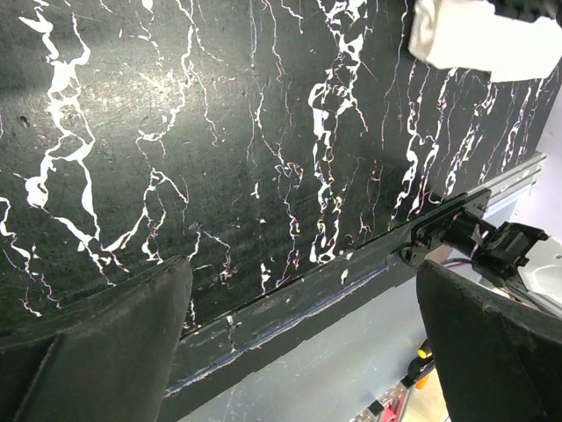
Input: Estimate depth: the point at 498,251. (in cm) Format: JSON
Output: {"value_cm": 50.5}
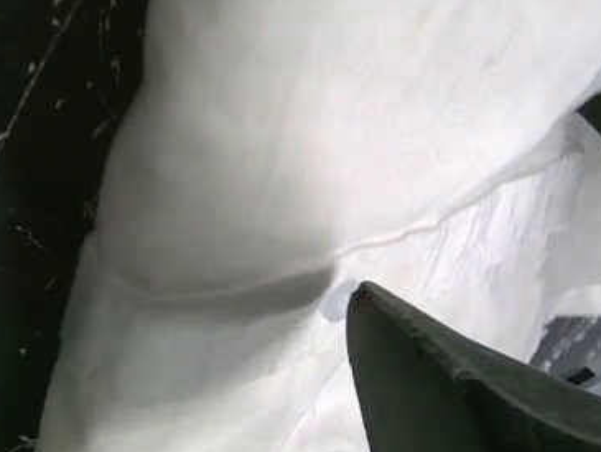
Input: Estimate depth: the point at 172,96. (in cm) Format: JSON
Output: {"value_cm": 11.7}
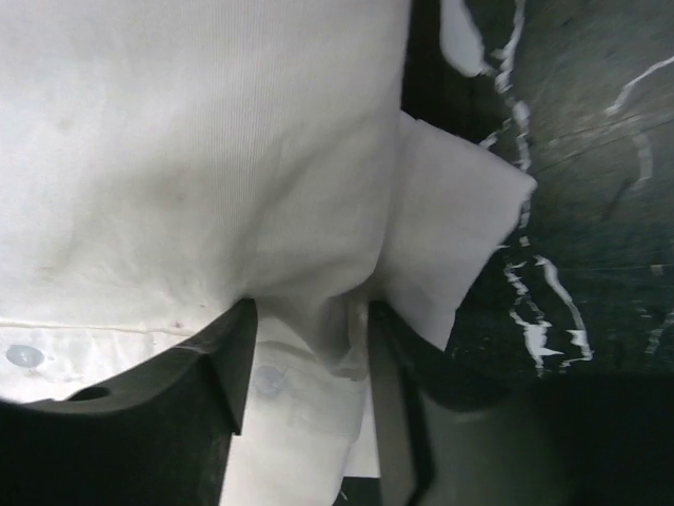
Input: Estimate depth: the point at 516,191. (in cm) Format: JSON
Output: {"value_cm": 12.5}
